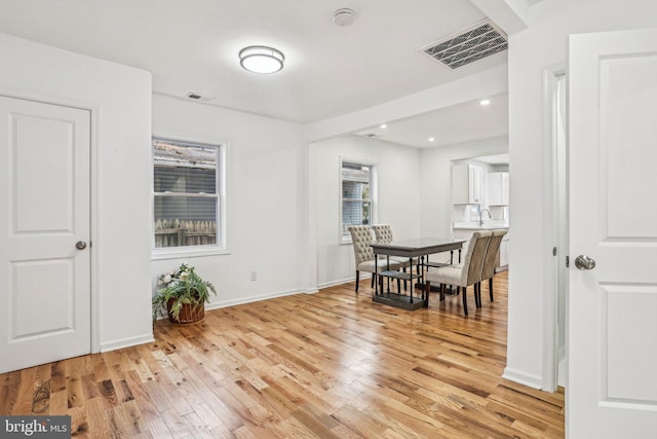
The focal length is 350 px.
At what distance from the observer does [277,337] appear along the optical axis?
11.0 ft

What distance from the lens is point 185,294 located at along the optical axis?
12.2 ft

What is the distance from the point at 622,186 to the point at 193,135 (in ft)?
13.2

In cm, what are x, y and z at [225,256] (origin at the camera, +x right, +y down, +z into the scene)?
(-133, 48, 445)

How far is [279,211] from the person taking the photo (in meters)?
5.02

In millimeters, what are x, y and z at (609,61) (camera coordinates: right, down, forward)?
(1363, -767, 1680)

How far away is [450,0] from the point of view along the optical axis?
2.20 m

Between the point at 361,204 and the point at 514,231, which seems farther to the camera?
the point at 361,204

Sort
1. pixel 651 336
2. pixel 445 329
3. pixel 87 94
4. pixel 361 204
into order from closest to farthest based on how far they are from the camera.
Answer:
pixel 651 336
pixel 87 94
pixel 445 329
pixel 361 204

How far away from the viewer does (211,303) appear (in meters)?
4.33

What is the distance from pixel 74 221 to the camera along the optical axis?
2.94 meters

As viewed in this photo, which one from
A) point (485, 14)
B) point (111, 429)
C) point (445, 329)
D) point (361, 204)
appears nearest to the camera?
point (111, 429)

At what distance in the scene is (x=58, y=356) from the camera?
9.34 feet

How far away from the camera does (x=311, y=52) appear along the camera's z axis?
2.91 metres

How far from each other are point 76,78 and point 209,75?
110cm

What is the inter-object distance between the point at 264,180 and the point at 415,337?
9.34ft

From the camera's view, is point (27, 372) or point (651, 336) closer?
point (651, 336)

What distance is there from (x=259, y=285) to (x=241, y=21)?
131 inches

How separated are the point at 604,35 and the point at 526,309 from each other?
1703mm

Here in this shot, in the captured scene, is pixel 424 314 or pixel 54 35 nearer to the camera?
pixel 54 35

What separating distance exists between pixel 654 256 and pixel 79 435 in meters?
3.05

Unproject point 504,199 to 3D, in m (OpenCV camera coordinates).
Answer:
(4.29, -0.48, 8.44)

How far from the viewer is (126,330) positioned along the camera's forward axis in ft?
10.4
